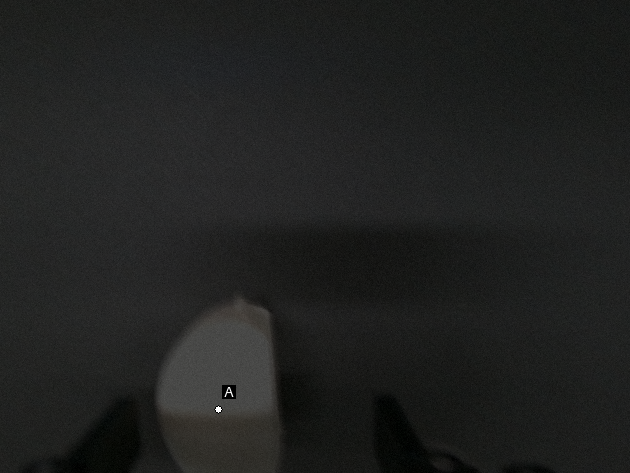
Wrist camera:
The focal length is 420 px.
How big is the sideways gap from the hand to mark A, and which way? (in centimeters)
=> 1 centimeter to the left
